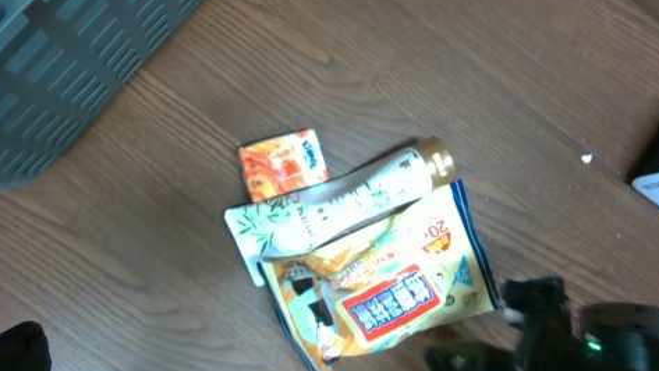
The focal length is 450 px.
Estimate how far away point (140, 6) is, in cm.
30.4
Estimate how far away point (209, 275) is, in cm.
43.7
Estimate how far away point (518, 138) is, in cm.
46.8
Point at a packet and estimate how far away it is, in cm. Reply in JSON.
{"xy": [283, 161], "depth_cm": 41.7}
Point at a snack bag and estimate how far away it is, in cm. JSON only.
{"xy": [394, 281], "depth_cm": 42.0}
